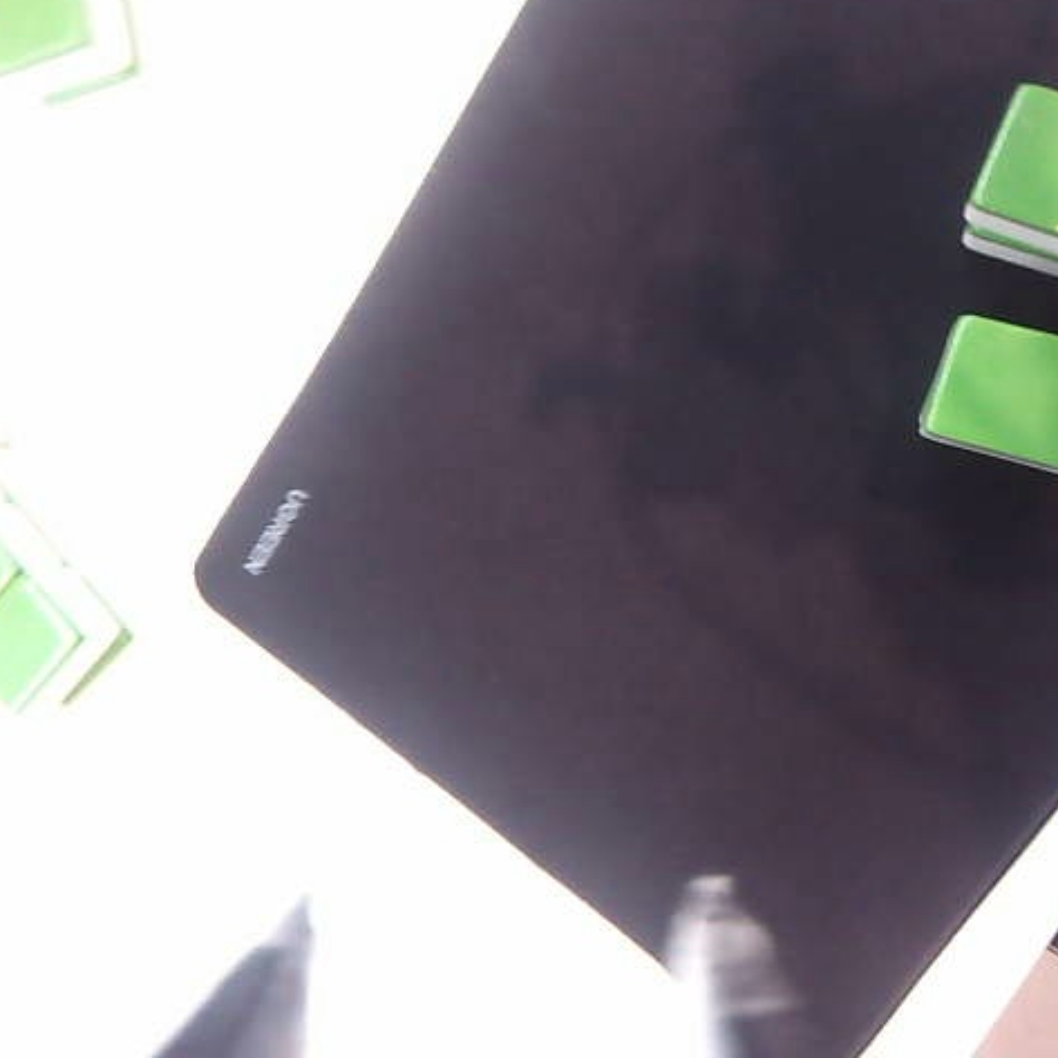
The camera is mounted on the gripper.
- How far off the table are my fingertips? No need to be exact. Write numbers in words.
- twenty-five centimetres
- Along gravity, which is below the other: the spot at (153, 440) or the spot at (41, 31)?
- the spot at (153, 440)
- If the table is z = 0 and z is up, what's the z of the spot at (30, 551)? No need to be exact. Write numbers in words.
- three centimetres
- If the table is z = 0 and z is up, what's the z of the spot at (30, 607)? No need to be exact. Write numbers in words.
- four centimetres
